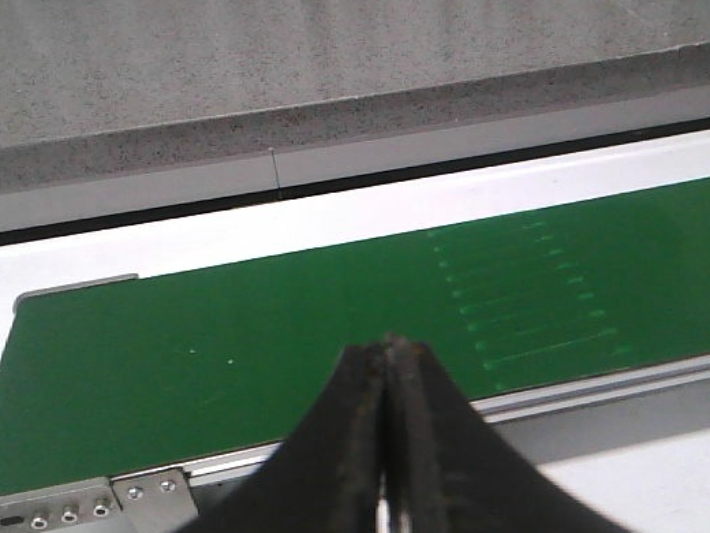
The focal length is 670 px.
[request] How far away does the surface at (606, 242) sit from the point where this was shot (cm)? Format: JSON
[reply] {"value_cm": 43.6}
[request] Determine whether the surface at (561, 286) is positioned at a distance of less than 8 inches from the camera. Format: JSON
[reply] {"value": false}
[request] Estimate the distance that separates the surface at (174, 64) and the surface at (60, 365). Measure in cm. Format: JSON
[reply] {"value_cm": 35.8}
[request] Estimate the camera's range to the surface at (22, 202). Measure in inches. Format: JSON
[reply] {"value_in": 23.5}
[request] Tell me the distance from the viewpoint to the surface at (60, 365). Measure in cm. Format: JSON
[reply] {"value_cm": 40.0}
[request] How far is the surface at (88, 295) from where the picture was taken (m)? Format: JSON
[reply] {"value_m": 0.443}
